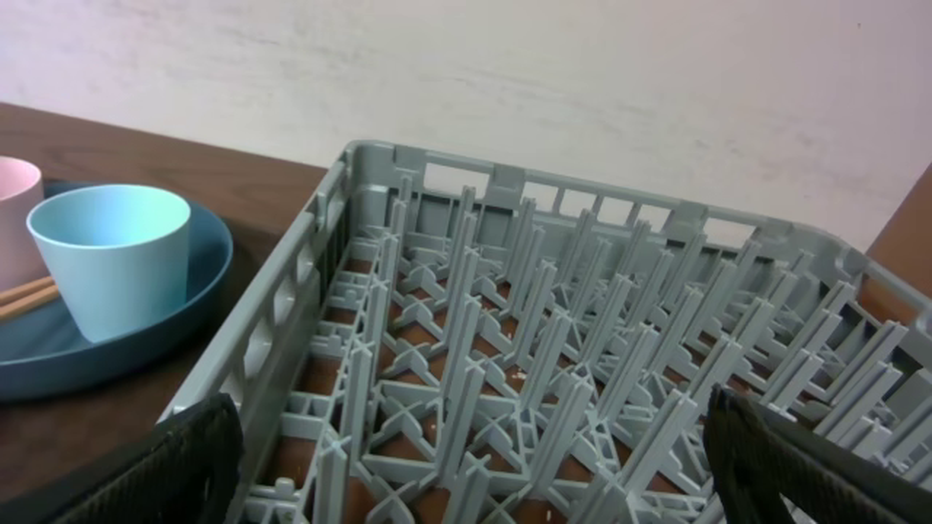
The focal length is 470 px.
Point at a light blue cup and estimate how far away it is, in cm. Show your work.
Pixel: (108, 230)
Opposite edges: (93, 187), (158, 319)
Apparent span = sqrt((158 - 93)^2 + (319 - 187)^2) = 147 px
True span ≈ 8.9 cm
Depth = focal length * true span / apparent span = 470 * 8.9 / 147 = 28.5 cm
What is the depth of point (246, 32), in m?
0.528
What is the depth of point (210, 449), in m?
0.087
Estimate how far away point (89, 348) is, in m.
0.236
